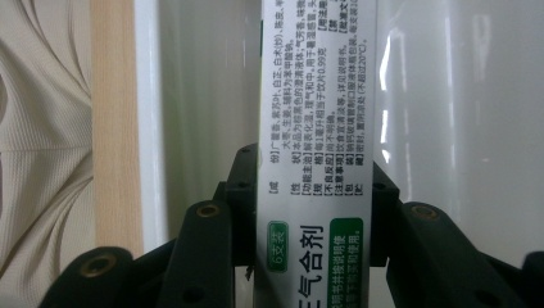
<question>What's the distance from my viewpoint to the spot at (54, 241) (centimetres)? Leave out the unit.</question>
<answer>25.7</answer>
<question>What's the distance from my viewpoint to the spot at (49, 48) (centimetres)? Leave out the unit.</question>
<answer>25.1</answer>
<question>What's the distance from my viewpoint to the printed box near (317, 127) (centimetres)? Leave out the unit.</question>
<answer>7.0</answer>
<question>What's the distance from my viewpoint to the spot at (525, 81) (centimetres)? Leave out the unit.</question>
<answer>20.0</answer>
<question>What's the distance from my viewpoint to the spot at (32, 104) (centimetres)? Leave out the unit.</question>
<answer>24.4</answer>
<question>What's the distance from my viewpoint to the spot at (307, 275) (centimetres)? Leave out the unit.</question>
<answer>7.1</answer>
